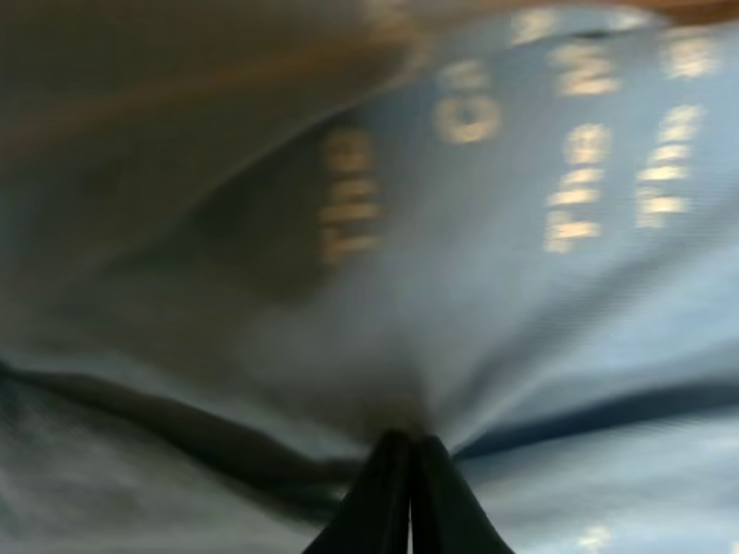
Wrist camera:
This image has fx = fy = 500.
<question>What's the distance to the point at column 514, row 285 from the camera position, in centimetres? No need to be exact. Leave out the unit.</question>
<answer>10</answer>
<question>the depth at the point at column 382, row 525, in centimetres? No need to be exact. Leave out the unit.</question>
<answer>6</answer>
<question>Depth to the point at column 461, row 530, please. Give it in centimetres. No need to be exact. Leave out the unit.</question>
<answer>6</answer>
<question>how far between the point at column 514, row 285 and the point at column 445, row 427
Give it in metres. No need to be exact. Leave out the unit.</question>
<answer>0.03</answer>
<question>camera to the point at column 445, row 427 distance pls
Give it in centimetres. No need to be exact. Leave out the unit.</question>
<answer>10</answer>
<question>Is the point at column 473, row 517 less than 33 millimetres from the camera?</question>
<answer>Nope</answer>
